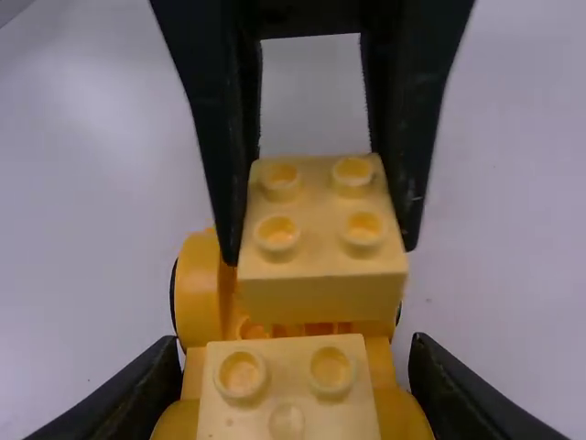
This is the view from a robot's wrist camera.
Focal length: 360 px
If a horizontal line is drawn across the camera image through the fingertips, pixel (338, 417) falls below it.
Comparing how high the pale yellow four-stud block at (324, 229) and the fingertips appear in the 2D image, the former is higher.
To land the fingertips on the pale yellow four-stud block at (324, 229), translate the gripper 0.01 meters to the right, 0.04 meters up and 0.00 meters back.
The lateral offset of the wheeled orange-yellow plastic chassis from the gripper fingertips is 0.02 meters to the right.
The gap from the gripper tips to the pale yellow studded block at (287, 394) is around 0.03 meters.
